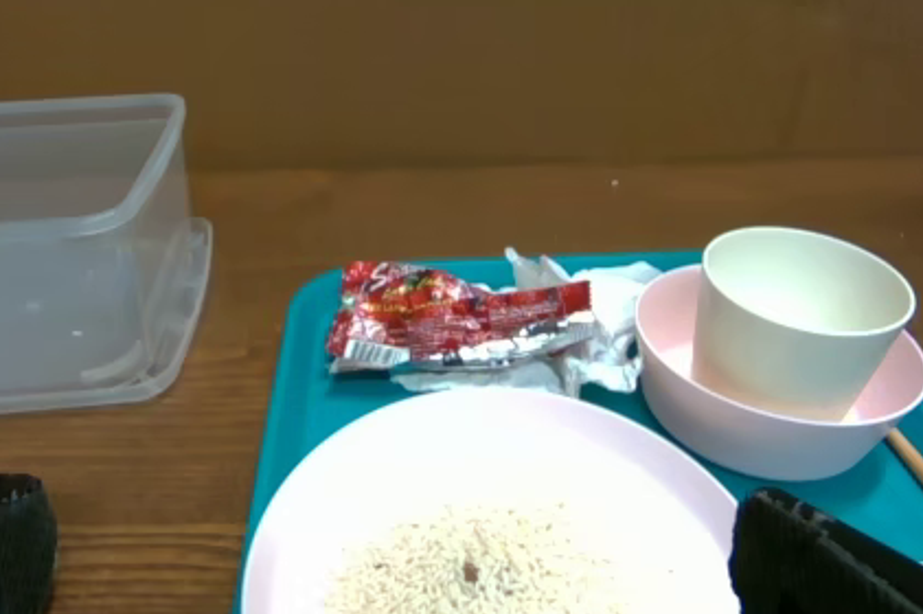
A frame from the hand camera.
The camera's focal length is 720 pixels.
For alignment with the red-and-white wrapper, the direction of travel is right.
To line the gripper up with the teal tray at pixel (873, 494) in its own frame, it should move 20.1 cm to the right and 14.5 cm down.
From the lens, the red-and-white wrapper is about 36.0 cm away.
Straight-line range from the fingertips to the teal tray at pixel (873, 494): 29.1 cm.
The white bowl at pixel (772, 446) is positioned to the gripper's right.
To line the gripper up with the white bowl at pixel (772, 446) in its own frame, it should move 15.0 cm to the right and 11.7 cm down.
